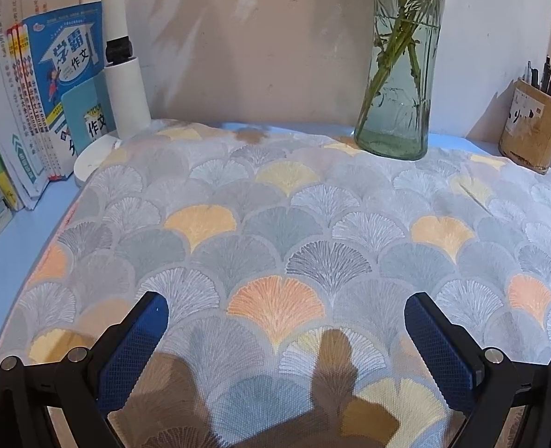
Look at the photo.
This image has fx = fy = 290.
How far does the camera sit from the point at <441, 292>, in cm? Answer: In camera coordinates, the point at <441, 292> has a depth of 16.2 centimeters.
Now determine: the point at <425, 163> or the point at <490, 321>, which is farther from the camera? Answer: Between the point at <490, 321> and the point at <425, 163>, the one that lies farther from the camera is the point at <425, 163>.
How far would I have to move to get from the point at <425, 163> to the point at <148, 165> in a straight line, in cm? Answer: The point at <425, 163> and the point at <148, 165> sit about 28.9 centimeters from each other.
